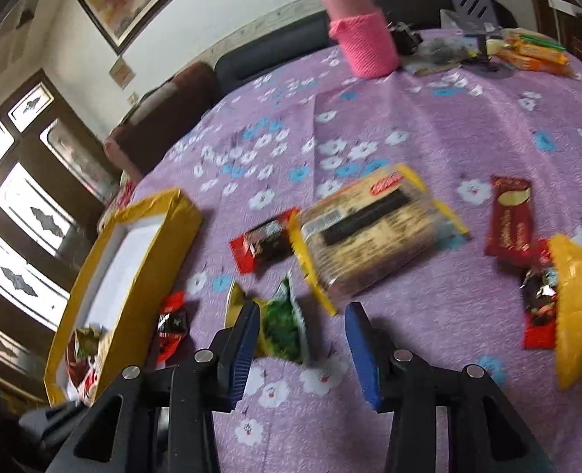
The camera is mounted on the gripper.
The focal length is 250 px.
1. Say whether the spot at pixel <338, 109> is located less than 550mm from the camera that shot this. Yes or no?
yes
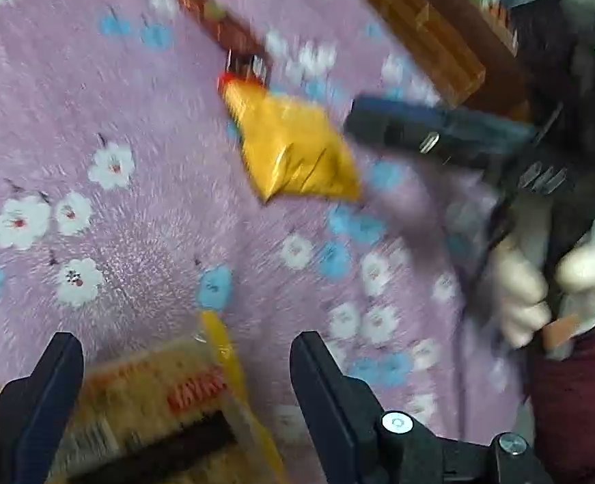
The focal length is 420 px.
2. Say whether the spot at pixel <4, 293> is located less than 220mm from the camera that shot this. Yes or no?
yes
